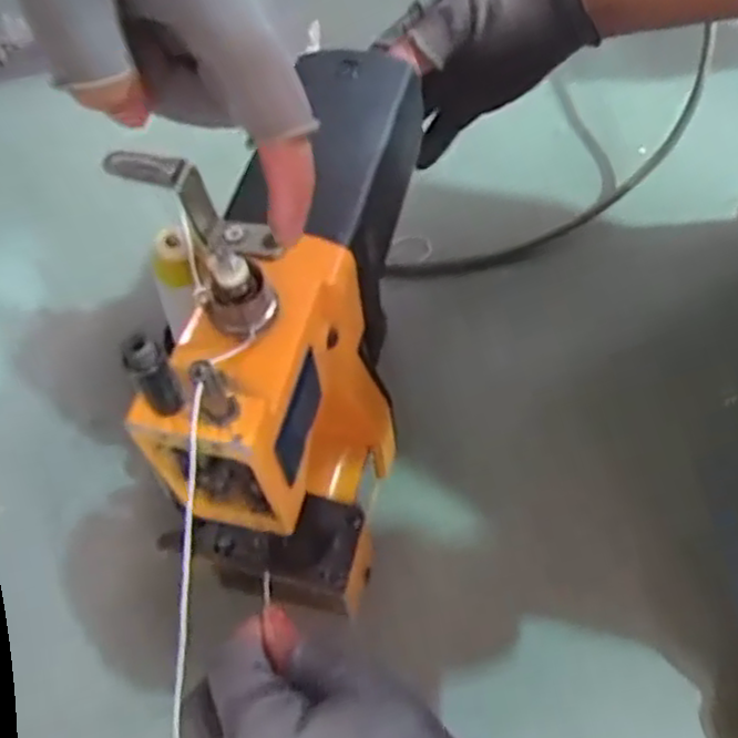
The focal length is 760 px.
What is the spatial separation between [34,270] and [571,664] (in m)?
0.46

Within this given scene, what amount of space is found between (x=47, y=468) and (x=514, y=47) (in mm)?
374

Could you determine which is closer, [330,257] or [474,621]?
[330,257]

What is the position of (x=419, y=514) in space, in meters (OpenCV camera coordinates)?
(0.031, 0.089, 0.467)

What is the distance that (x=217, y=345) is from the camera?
28.7 cm

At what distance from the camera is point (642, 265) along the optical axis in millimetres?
546

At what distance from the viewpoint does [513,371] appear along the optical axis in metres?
0.51

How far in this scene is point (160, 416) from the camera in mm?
262

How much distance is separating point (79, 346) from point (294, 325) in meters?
0.28

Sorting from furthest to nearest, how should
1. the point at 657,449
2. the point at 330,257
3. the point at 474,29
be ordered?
the point at 657,449 > the point at 474,29 > the point at 330,257

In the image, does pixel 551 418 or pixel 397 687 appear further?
pixel 551 418

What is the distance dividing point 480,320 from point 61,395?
0.936ft

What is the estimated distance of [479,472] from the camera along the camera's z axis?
19.00 inches

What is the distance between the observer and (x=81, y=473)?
479 millimetres

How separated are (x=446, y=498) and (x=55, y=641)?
0.24 m

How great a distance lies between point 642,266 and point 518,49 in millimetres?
206

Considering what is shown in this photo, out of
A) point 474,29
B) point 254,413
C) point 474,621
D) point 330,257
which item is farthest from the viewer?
point 474,621

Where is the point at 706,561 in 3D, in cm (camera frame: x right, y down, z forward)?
(20.2, 11.5, 45.5)

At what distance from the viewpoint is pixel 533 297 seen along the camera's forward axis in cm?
53.7

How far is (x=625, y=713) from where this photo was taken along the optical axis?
0.47 metres

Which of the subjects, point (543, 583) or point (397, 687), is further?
point (543, 583)

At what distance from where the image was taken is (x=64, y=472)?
48.1cm

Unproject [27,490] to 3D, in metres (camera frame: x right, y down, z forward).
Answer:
(-0.214, 0.076, 0.476)
